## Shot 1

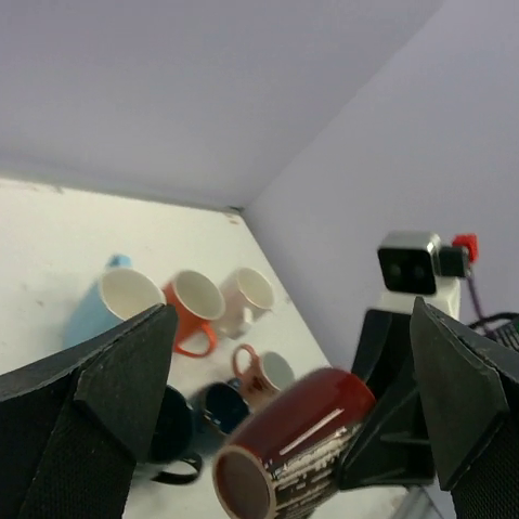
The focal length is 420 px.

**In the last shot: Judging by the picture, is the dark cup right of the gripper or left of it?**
left

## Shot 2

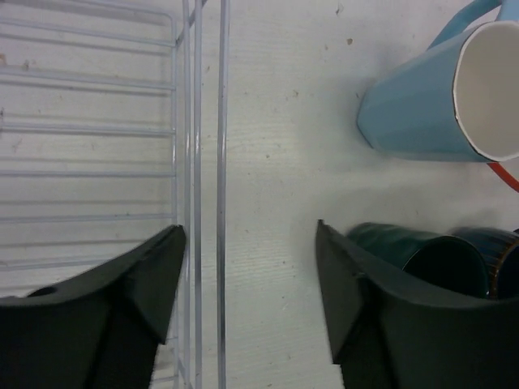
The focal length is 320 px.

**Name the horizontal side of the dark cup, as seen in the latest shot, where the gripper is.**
left

